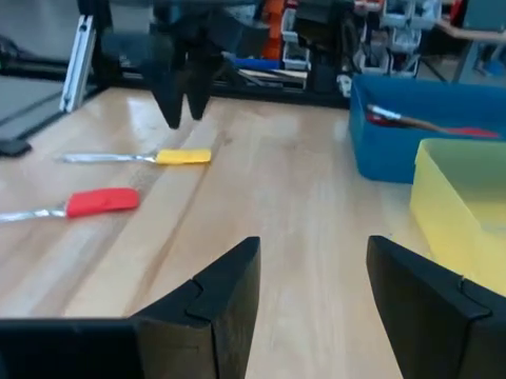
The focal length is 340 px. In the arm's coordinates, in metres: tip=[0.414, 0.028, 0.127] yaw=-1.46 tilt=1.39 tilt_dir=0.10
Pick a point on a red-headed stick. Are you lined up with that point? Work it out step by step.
Red-headed stick: at (100, 202)
Going straight down, the gripper lands: below the picture
Offset right in the picture ≈ -0.168 m
Offset up in the picture ≈ 0.177 m
Picture right, in the arm's axes = (cos(yaw), sin(yaw)) = (cos(-1.46), sin(-1.46)) = (0.111, -0.994)
Picture up, in the arm's axes = (-sin(yaw), cos(yaw)) = (0.994, 0.111)
Move = offset right × picture right + offset up × picture up = -0.168 × (0.111, -0.994) + 0.177 × (0.994, 0.111) = (0.157, 0.187) m
New position = tip + move = (0.414, 0.028) + (0.157, 0.187) = (0.571, 0.215) m
Length of the move = √(0.157² + 0.187²) = 0.244 m
Lined up (within 0.02 m)? 0.244 ≥ 0.02, so no
